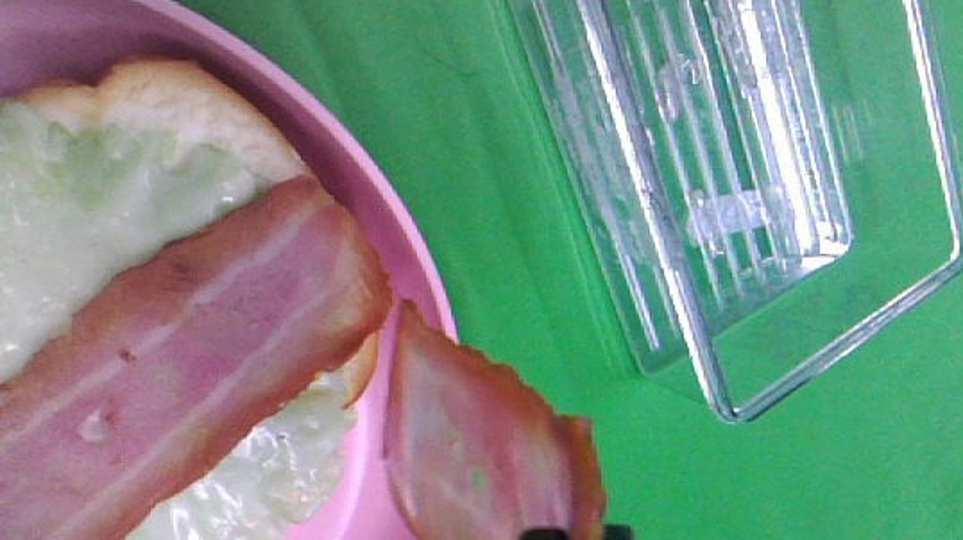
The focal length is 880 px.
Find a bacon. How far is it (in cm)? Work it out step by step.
Position in the image: (201, 338)
Endpoints: (71, 327), (204, 472)
Span in pixels = √((204 − 71)² + (472 − 327)²) = 197 px
True span ≈ 4.3 cm
Distance from the camera = focal length × true span / span in pixels = 880 × 4.3 / 197 = 19.2 cm
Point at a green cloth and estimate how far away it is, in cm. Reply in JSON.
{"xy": [845, 539], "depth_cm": 39.5}
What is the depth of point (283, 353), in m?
0.212
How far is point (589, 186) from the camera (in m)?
0.290
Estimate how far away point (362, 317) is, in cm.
22.1
